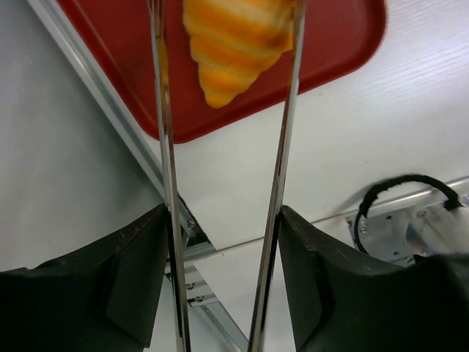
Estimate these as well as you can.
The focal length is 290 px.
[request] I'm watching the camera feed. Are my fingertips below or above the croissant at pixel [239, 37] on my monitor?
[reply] Below.
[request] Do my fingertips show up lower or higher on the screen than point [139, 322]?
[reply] Higher.
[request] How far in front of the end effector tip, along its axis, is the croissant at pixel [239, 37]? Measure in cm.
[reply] 11
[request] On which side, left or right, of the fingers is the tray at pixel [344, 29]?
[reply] right
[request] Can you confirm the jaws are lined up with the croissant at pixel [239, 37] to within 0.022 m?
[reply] Nope.
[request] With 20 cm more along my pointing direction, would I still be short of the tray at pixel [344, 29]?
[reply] Nope.
